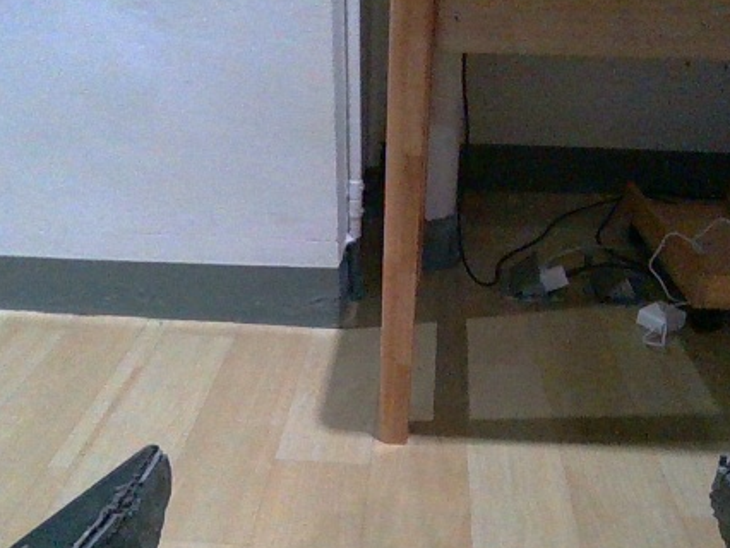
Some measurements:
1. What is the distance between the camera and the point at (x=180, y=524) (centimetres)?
Estimated at 74.8 cm.
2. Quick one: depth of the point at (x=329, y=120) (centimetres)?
It's 94.0 cm away.
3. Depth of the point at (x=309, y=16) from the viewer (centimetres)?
Maybe 90.3 cm.
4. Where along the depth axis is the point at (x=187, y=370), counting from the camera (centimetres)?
About 101.0 cm.
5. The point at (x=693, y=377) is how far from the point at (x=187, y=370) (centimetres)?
75.9 cm
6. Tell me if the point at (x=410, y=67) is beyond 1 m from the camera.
No.
